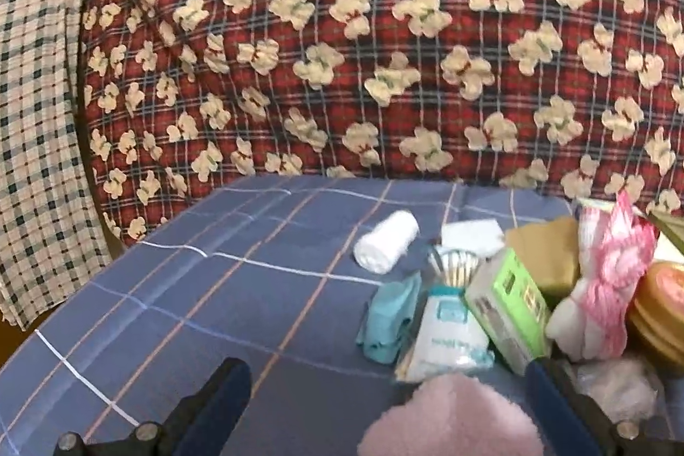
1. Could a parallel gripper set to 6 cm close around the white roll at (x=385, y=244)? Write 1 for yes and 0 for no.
1
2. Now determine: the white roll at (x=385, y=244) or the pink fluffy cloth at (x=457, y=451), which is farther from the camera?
white roll
